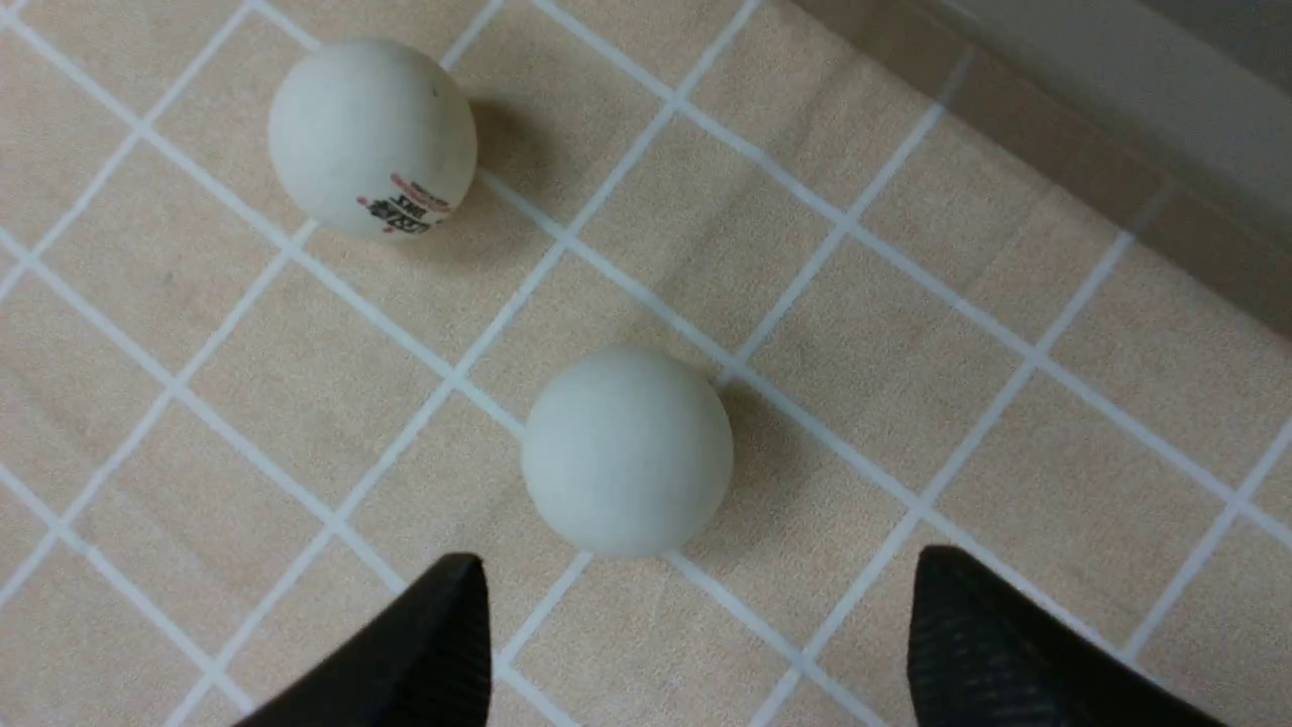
Input: Camera distance of the ball at pixel (626, 450), in cm? No need to be exact. Tell me briefly.
Output: It's 16 cm away.
Input: Give your best guess for how wide the ball at pixel (626, 450) is. (in cm) No need to be exact. Tell me briefly.
Output: 4 cm, roughly.
